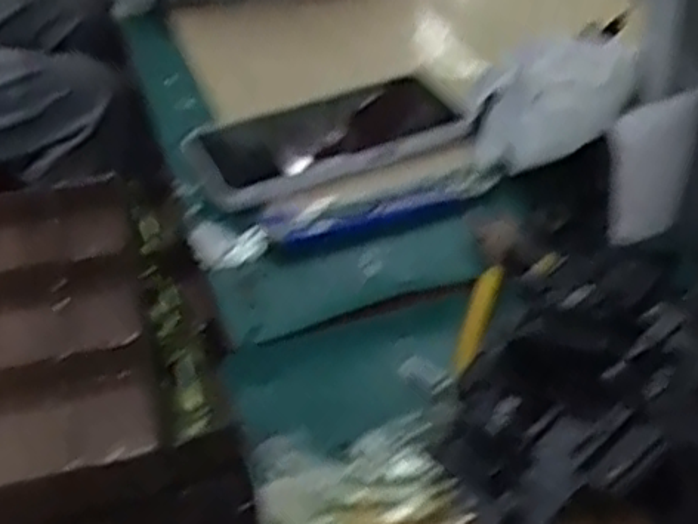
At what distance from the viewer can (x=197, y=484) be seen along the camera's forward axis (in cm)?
92.5

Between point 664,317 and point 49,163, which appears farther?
point 49,163

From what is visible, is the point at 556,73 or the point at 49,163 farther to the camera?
the point at 49,163

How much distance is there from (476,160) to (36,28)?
2.988 ft

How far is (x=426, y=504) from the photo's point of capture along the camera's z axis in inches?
14.16

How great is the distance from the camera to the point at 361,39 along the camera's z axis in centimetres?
72.7

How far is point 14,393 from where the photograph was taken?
34.84 inches

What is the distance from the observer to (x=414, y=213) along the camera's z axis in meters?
0.50

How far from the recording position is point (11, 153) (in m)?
1.24

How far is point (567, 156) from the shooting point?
0.49m

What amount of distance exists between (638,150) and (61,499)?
63.2 cm

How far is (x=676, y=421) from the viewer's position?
336 millimetres

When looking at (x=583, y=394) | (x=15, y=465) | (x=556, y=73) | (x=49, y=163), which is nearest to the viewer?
(x=583, y=394)

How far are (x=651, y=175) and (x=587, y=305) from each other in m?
0.10

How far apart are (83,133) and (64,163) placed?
0.08m

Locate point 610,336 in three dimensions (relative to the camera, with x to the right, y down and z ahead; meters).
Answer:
(0.107, 0.031, 0.366)

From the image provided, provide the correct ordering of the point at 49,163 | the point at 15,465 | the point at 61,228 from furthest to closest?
the point at 49,163 > the point at 61,228 > the point at 15,465

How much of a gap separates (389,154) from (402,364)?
0.16m

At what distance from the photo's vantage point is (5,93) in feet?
3.92

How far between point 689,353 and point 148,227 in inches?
34.67

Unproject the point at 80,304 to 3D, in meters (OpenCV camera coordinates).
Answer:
(-0.302, 0.047, 1.027)

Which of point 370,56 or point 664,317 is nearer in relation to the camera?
point 664,317

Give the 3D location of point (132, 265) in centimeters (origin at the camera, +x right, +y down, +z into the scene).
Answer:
(-24.8, 0.4, 104.2)
